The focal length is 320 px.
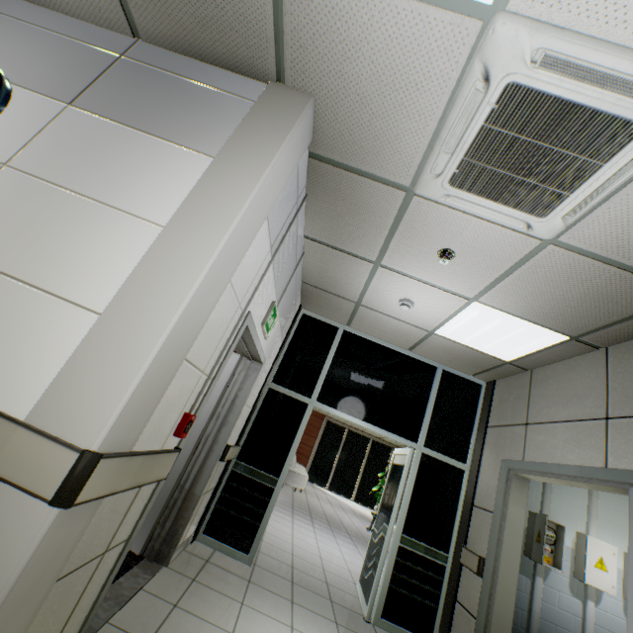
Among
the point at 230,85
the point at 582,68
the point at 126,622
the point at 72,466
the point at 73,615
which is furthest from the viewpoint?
the point at 126,622

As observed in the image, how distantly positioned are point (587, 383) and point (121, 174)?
4078mm

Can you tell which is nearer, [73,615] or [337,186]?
[73,615]

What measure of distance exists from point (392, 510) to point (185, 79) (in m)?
4.95

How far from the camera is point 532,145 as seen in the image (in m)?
1.65

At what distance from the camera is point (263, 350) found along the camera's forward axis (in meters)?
3.54

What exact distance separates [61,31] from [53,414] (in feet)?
7.99

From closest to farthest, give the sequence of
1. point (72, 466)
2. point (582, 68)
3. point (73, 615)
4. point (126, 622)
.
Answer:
point (72, 466)
point (582, 68)
point (73, 615)
point (126, 622)

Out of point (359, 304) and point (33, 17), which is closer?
point (33, 17)

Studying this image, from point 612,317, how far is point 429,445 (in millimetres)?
2679

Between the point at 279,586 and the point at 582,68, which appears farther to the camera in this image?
the point at 279,586

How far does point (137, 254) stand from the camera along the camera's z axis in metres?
1.48

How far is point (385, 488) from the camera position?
4977mm

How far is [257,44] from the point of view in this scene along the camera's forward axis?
178cm

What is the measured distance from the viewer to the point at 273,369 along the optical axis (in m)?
4.59

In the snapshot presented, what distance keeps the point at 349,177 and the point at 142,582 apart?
365 cm

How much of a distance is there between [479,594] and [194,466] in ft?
10.7

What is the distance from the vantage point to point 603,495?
4.18m

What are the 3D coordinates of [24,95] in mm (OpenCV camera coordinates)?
(-1660, -1256, 1798)

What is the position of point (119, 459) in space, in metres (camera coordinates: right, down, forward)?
(-0.80, 0.58, 1.29)

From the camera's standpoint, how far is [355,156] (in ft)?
7.16

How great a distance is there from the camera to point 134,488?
1.53 meters

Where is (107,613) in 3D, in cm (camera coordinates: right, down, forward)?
(-140, 200, 212)
